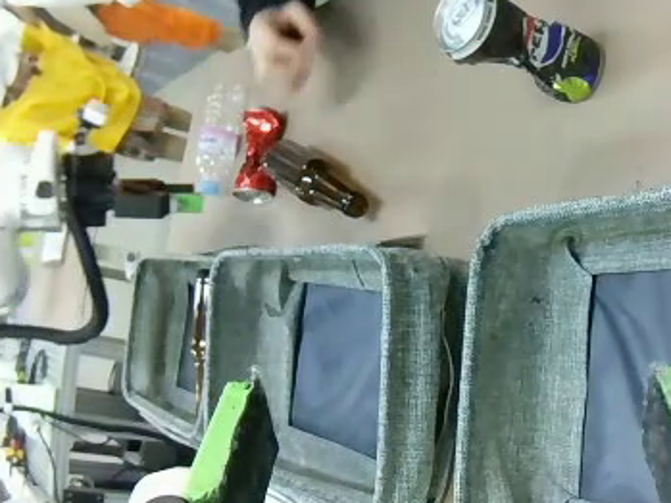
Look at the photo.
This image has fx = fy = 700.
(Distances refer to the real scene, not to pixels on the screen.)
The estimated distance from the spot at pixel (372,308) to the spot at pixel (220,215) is forty-three centimetres.
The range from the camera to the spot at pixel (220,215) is one hundred three centimetres.
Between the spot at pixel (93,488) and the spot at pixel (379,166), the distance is two hundred sixteen centimetres.
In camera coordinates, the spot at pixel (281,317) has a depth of seventy-seven centimetres.
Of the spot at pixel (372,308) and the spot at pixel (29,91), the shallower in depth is the spot at pixel (372,308).
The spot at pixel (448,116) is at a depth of sixty-four centimetres.
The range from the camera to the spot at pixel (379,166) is seventy-two centimetres.
